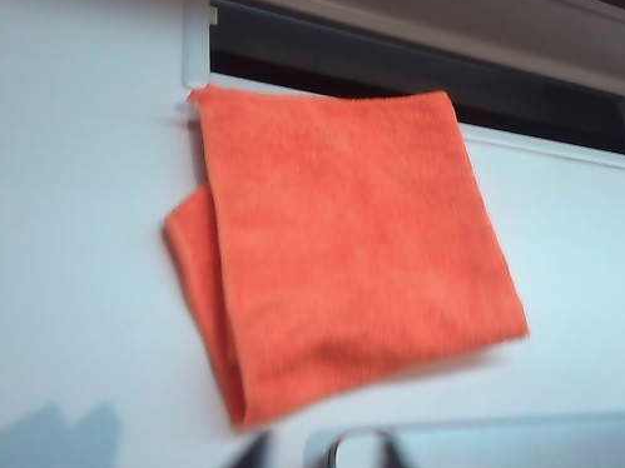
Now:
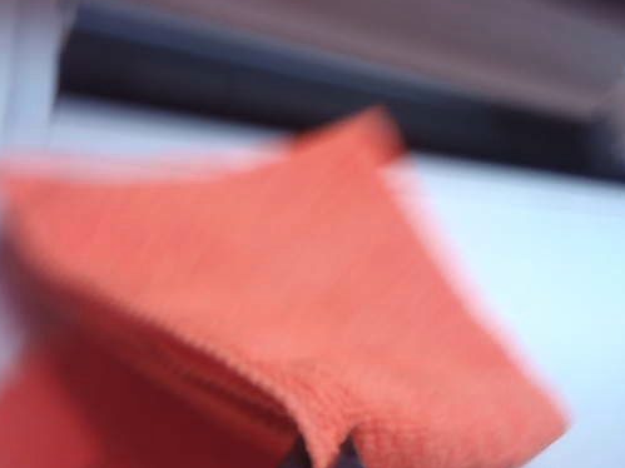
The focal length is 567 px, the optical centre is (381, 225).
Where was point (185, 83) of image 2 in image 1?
[292, 57]
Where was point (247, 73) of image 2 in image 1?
[334, 51]
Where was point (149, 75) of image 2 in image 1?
[267, 51]
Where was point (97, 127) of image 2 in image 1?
[234, 87]
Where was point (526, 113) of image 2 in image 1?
[559, 89]
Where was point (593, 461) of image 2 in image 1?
[569, 352]
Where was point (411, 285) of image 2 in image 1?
[442, 211]
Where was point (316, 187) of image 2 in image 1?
[379, 137]
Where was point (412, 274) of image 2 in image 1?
[443, 203]
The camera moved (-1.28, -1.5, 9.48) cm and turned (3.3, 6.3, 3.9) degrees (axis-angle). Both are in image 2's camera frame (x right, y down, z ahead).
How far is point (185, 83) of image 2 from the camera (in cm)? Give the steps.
In image 1: (292, 57)
Lens distortion: small
Without the rotation = (292, 57) rotated by (-3.3, -6.3, -3.9) degrees = (218, 97)
Parallax in x = 218 - 185 = 33 px
Pixels from centre = 218 - 381 = -163 px
Depth = (focal length × move right - pixels from centre × move ahead) / parallax = (567 × (-1.28) - (-163) × 9.48) / 33 = (-725.76 - (-1545.24)) / 33 = 819.48 / 33 = 24.8 cm
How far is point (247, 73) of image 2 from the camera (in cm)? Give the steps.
In image 1: (334, 51)
Lens distortion: small
Without the rotation = (334, 51) rotated by (-3.3, -6.3, -3.9) degrees = (261, 89)
Parallax in y = 89 - 73 = 16 px
Pixels from centre = 89 - 225 = -136 px
Depth = (focal length × move down - pixels from centre × move ahead) / parallax = (567 × (-1.5) - (-136) × 9.48) / 16 = (-850.5 - (-1289.28)) / 16 = 438.78 / 16 = 27.4 cm
